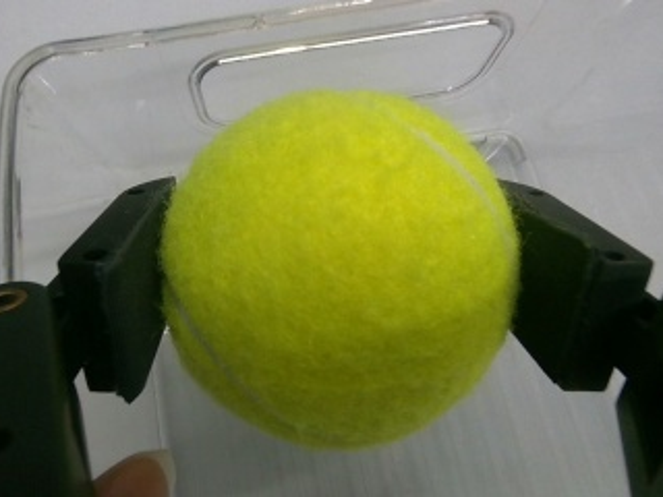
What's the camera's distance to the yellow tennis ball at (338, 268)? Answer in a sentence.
Relative to the camera, the yellow tennis ball at (338, 268) sits at a depth of 7.4 cm.
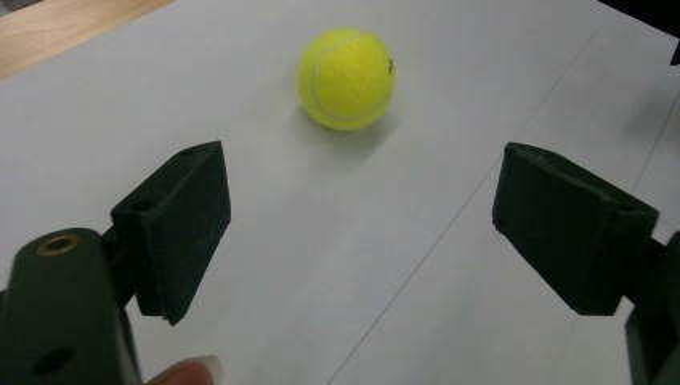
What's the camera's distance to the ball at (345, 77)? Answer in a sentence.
Relative to the camera, the ball at (345, 77) sits at a depth of 20.7 cm.
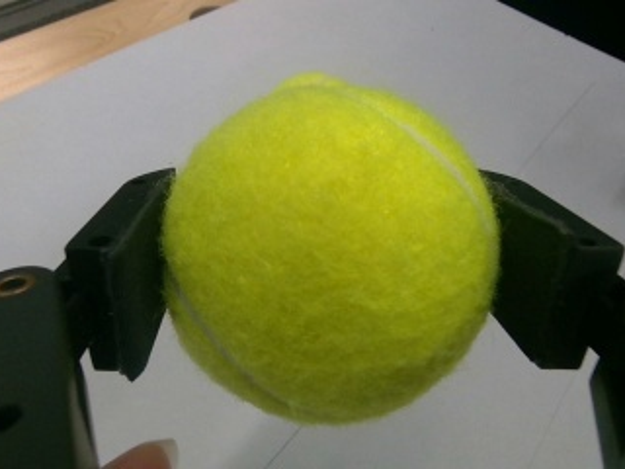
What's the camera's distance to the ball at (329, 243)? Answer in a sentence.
Relative to the camera, the ball at (329, 243) sits at a depth of 7.4 cm.
